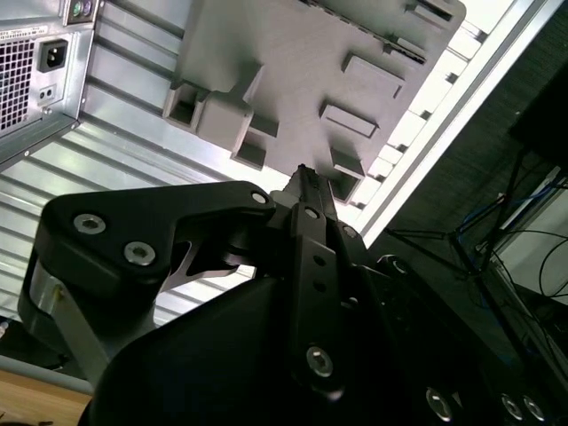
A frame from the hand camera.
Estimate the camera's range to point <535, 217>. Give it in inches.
About 47.4 inches.
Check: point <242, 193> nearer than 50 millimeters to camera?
Nope.
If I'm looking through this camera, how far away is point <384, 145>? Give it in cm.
About 35.9 centimeters.
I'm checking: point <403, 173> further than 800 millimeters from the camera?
Nope.
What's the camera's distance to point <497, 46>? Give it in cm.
About 31.3 centimeters.
